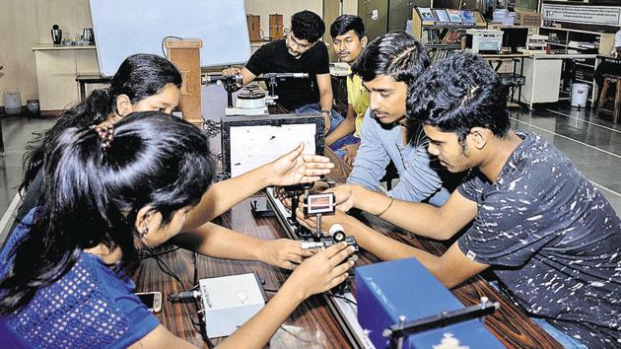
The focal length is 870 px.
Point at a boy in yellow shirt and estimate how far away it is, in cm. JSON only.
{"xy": [355, 90], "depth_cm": 434.9}
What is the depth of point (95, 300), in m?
2.171
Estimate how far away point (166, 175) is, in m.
2.198
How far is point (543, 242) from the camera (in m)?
2.512
